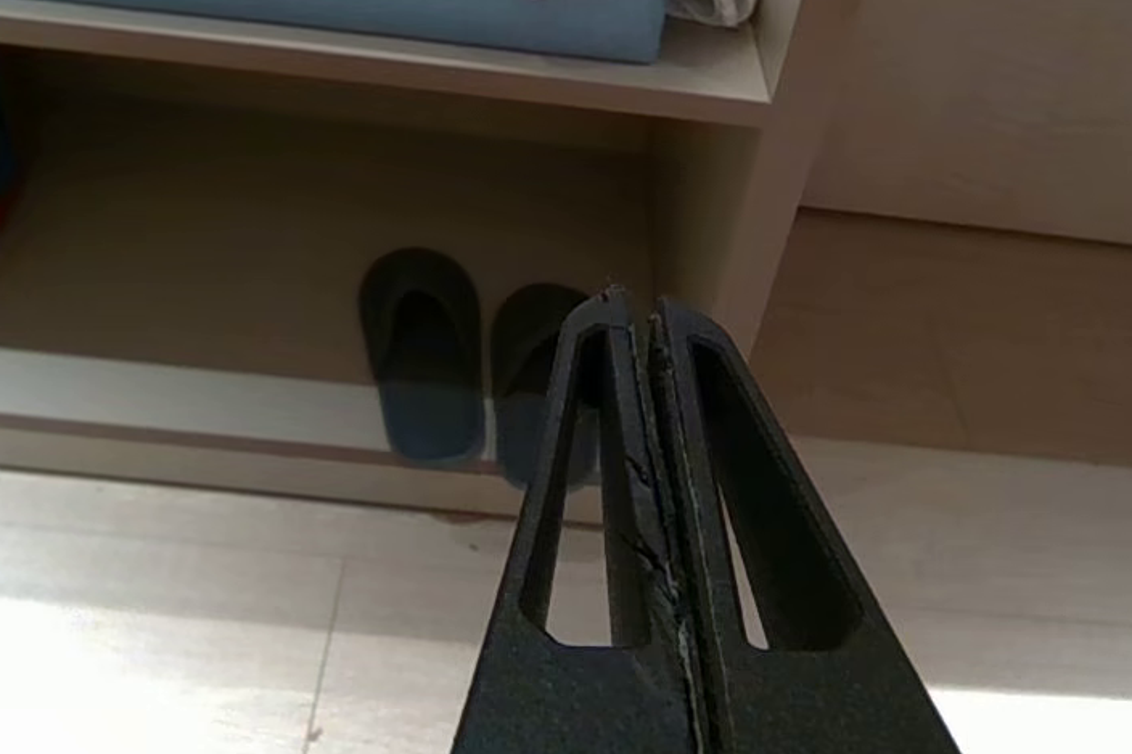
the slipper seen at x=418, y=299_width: 3.8 inches
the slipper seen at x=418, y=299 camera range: 36.3 inches
